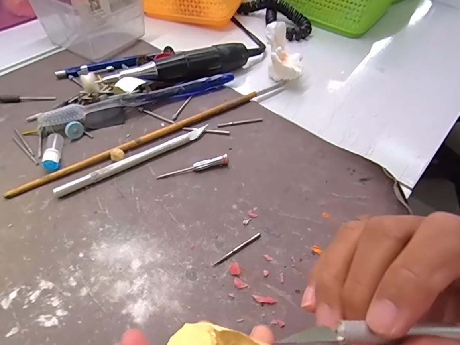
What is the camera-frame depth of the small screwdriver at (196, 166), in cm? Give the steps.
Edge pixels: (157, 179), (228, 158)
Actual span across the line of sight ~ 6.1 cm
Apparent span = sqrt((228 - 157)**2 + (179 - 158)**2) = 74 px
Focal length ~ 310 px
Distance = focal length * actual span / apparent span = 310 * 6.1 / 74 = 25.6 cm
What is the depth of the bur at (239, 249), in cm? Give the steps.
Edge pixels: (212, 266), (260, 233)
Actual span across the line of sight ~ 4.0 cm
Apparent span = sqrt((260 - 212)**2 + (266 - 233)**2) = 58 px
Distance = focal length * actual span / apparent span = 310 * 4.0 / 58 = 21.4 cm
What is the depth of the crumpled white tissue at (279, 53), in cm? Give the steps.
Edge pixels: (282, 21), (286, 80)
Actual span across the line of sight ~ 6.4 cm
Apparent span = sqrt((286 - 282)**2 + (80 - 21)**2) = 59 px
Distance = focal length * actual span / apparent span = 310 * 6.4 / 59 = 33.6 cm
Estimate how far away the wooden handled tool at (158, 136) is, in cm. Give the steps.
Edge pixels: (4, 196), (285, 83)
Actual span across the line of sight ~ 27.3 cm
Apparent span = sqrt((285 - 4)**2 + (196 - 83)**2) = 303 px
Distance = focal length * actual span / apparent span = 310 * 27.3 / 303 = 27.9 cm
